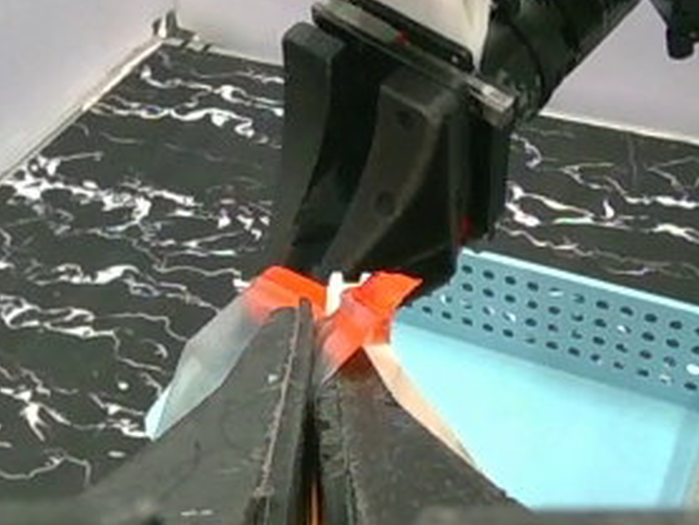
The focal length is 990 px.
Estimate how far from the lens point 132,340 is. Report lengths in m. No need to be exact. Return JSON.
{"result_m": 0.73}
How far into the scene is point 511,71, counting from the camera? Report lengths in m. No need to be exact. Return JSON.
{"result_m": 0.34}
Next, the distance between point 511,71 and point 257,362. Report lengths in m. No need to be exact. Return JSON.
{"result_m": 0.24}
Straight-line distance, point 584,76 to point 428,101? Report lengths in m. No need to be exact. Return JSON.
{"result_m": 0.64}
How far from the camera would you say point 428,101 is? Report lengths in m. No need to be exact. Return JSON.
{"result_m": 0.30}
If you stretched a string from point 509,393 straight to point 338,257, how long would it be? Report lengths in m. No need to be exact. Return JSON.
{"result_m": 0.34}
